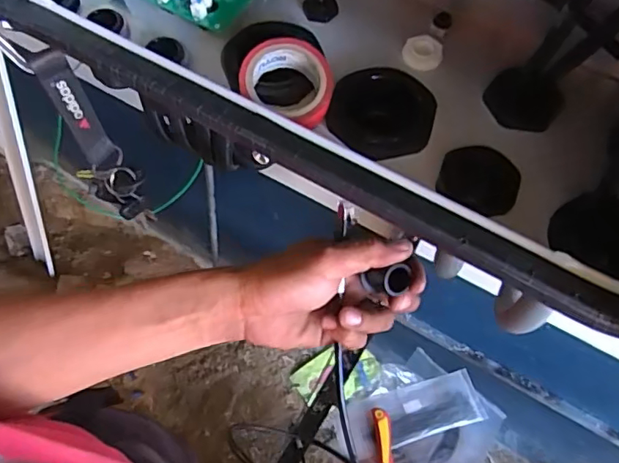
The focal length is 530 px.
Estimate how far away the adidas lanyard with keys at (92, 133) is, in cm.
39.7
